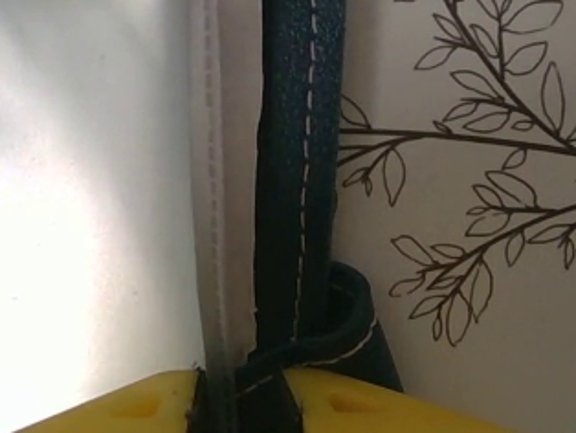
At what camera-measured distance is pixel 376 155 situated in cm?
9.1

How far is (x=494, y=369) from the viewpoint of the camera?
95 millimetres

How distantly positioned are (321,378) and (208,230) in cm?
2.3

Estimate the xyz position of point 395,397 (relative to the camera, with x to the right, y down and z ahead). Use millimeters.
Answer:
(12, 20, 84)

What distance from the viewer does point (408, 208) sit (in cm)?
9.2

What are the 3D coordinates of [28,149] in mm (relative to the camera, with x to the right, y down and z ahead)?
(-32, -8, 86)

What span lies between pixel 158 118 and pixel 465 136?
0.037m

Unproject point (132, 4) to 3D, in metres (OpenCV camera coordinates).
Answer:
(-0.017, -0.023, 0.076)

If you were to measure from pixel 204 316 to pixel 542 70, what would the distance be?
0.162 ft

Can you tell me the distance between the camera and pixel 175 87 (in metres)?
0.078

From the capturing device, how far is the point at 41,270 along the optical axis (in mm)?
90

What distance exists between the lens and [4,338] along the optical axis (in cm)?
9.5

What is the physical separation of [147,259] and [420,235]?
34 mm

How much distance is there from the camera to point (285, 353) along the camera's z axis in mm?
88

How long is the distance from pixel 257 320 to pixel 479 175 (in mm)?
32

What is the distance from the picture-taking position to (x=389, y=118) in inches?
3.51

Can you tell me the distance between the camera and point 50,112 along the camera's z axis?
3.27 inches

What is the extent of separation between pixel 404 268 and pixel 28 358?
0.166 ft
